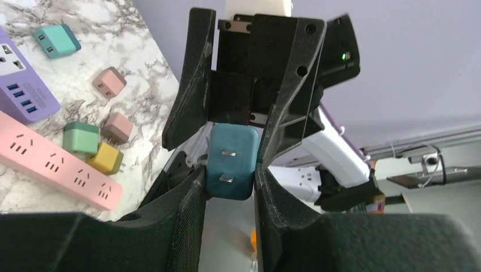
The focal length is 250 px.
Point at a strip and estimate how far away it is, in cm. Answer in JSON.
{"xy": [57, 170], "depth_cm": 32.3}
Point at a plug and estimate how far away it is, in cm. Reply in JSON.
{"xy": [231, 161], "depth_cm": 13.1}
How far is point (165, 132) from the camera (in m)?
0.168
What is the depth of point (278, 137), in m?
0.182
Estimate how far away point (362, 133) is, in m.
0.753
